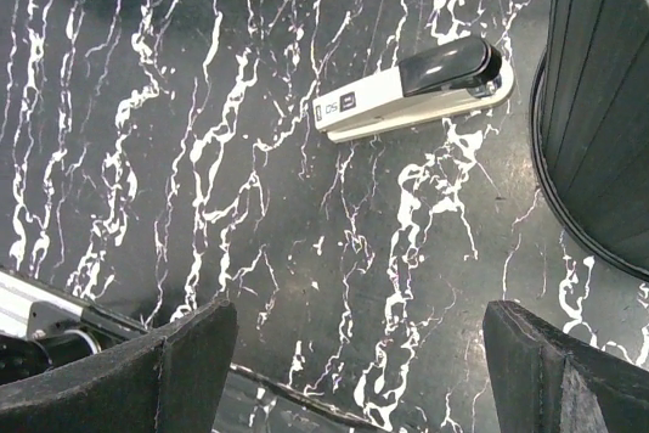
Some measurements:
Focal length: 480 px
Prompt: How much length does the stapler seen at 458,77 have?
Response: about 15.1 centimetres

